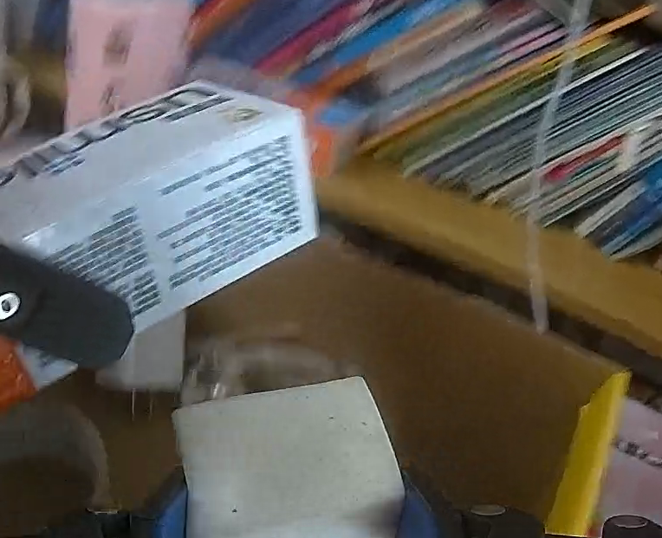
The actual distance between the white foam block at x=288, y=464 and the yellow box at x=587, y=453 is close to 12 centimeters.
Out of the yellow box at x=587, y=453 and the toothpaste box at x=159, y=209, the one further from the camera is the yellow box.
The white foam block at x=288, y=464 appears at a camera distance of 13 centimeters.
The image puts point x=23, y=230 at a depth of 13 centimeters.
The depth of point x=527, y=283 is 42 centimeters.
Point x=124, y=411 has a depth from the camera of 30 centimeters.
